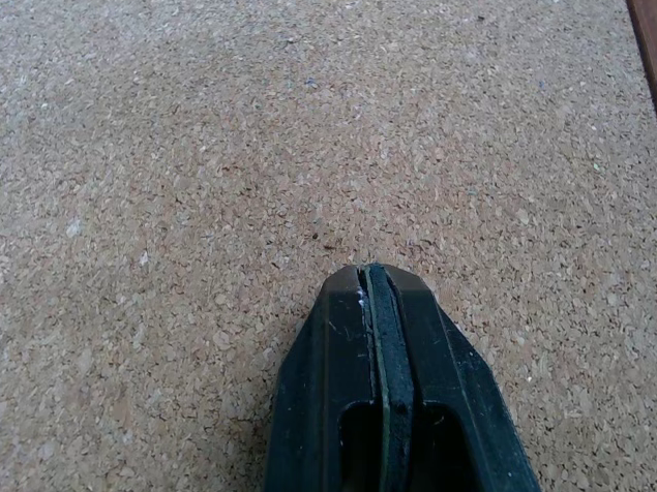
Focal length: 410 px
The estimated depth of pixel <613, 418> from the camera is 9 centimeters.
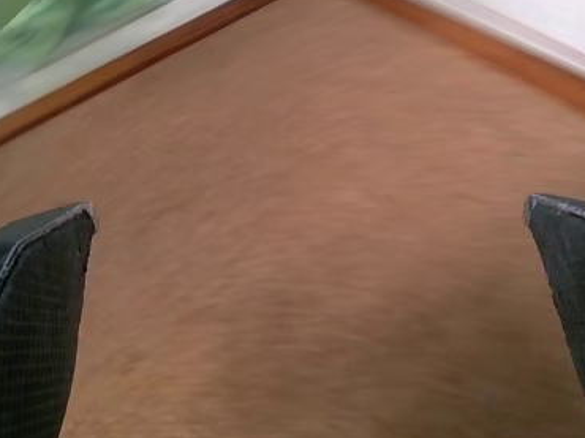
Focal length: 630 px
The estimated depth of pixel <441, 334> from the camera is 18 centimeters.
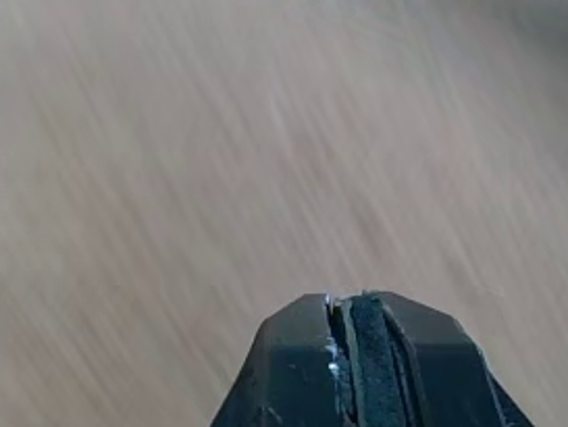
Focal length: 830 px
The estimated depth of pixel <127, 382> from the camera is 17 centimeters.
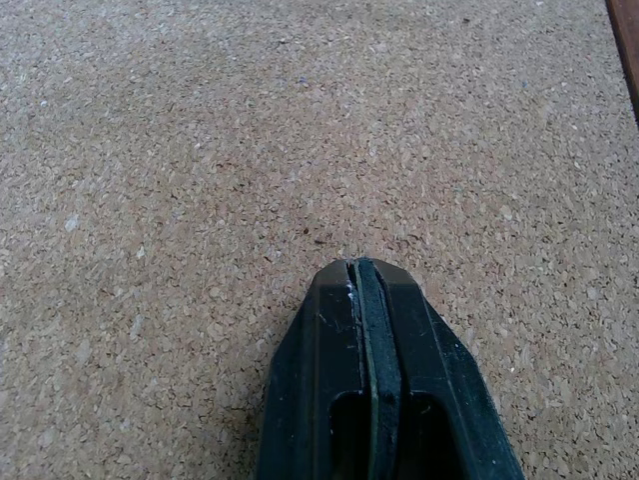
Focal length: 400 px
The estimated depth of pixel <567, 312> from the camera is 10 centimeters.
